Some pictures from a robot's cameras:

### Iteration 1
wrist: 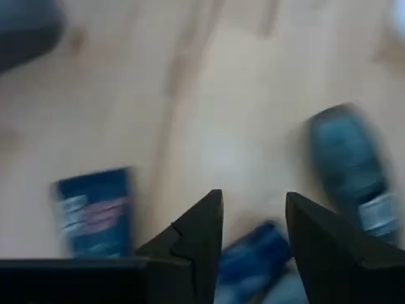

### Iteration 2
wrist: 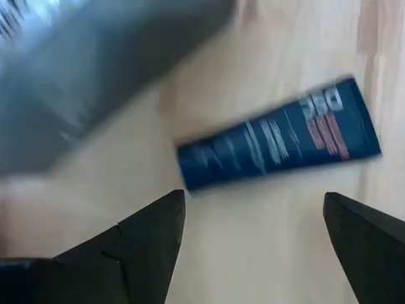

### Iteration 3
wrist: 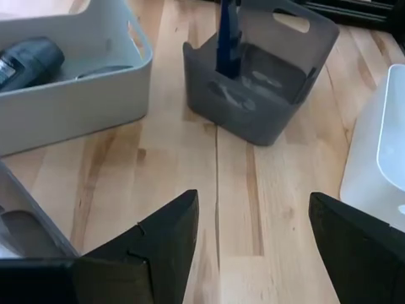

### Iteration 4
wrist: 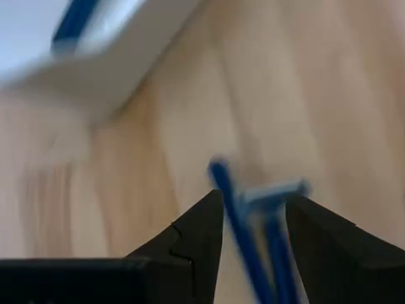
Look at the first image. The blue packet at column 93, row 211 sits 10 cm from the gripper's fingertips.
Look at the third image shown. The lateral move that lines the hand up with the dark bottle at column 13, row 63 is 23 cm to the left.
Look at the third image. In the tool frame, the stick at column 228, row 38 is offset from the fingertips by 1 cm to the left, 7 cm up and 22 cm forward.
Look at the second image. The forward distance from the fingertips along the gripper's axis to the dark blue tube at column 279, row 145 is 4 cm.
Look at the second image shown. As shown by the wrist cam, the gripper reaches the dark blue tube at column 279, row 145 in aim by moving up.
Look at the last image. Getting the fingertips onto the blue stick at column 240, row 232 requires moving 0 cm to the left, 4 cm down and 3 cm forward.
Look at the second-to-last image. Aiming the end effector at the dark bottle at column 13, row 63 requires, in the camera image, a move up.
